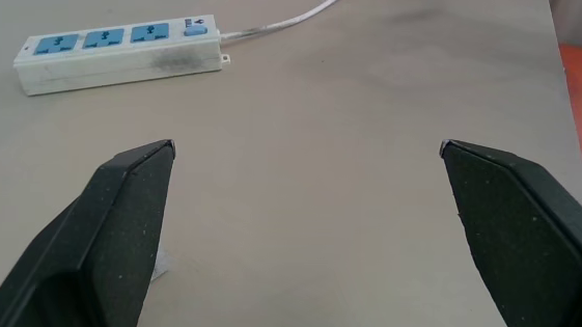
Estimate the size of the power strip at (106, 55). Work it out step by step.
Actual size ~ 16.7 cm
Edges: (15, 68), (219, 41)
Size in the image = sqrt((219 - 15)**2 + (68 - 41)**2) = 206 px
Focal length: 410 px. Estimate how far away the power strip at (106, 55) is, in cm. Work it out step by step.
Distance from the camera = focal length * actual size / size in the image = 410 * 16.7 / 206 = 33.2 cm
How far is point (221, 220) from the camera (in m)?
0.24
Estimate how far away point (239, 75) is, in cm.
35.6
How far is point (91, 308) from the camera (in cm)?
6.2
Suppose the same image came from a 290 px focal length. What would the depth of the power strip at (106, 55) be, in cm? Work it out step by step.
Distance from the camera = focal length * actual size / size in the image = 290 * 16.7 / 206 = 23.5 cm
